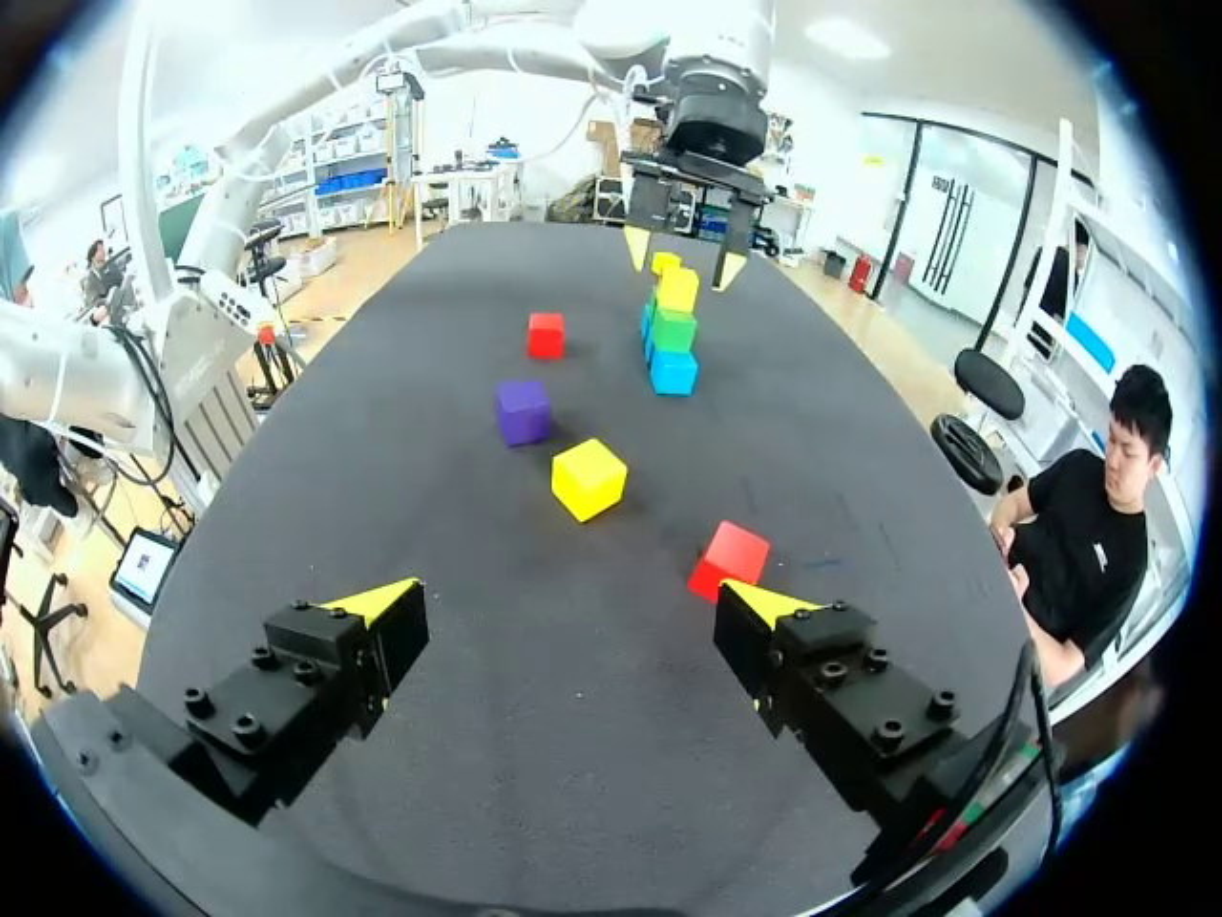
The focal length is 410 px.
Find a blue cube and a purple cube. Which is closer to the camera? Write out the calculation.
Blue cube: pixel (673, 371), depth ≈ 31.7 cm
Purple cube: pixel (524, 409), depth ≈ 25.3 cm
Depths: 25.3 < 31.7
Closer to the camera: purple cube
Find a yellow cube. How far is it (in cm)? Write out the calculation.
Pixel: (587, 472)
Edge pixels: (563, 454), (613, 504)
Span in pixels = √((613 - 563)² + (504 - 454)²) = 71 px
Real span ≈ 4.1 cm
Distance = focal length · real span / span in pixels = 410 · 4.1 / 71 = 23.7 cm
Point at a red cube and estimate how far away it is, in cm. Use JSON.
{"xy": [736, 554], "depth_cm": 18.5}
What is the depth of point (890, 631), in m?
0.179
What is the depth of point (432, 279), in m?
0.484
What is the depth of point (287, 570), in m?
0.178
